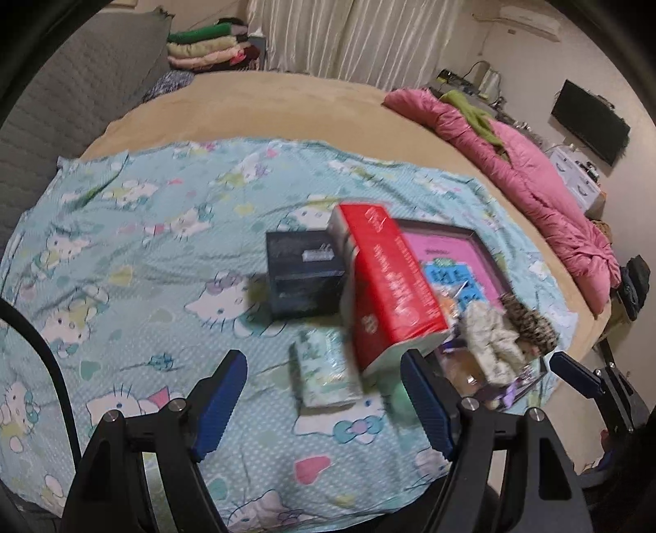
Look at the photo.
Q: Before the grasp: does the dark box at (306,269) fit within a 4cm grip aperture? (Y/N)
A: N
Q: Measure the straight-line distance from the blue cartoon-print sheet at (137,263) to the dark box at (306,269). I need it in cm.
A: The vector from the blue cartoon-print sheet at (137,263) to the dark box at (306,269) has a length of 23.5cm.
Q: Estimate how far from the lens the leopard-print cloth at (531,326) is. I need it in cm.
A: The camera's distance to the leopard-print cloth at (531,326) comes out to 23.0cm.
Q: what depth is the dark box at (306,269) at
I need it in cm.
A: The distance between the lens and the dark box at (306,269) is 24.7cm.
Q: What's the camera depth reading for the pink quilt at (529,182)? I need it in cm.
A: From the lens, the pink quilt at (529,182) is about 66.8cm away.
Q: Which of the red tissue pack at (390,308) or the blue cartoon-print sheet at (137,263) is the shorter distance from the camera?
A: Between the red tissue pack at (390,308) and the blue cartoon-print sheet at (137,263), the one closer to the camera is the red tissue pack.
